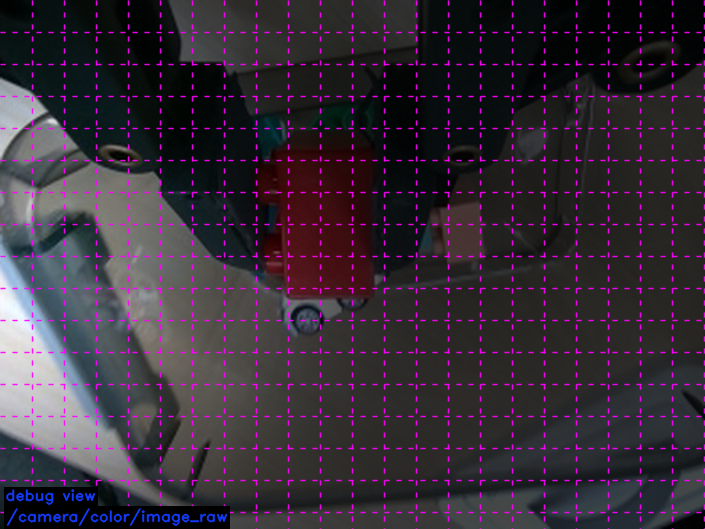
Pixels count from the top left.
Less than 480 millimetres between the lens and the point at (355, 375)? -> yes
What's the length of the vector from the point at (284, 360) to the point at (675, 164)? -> ~237 millimetres
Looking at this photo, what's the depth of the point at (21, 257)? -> I'd estimate 135 millimetres.
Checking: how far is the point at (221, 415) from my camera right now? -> The camera is 219 millimetres from the point at (221, 415).
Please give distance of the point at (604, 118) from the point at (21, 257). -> About 257 millimetres.
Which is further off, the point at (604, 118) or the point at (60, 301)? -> That's the point at (604, 118).
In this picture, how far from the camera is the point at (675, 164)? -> Close to 255 millimetres.
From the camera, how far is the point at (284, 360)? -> It's 263 millimetres away.
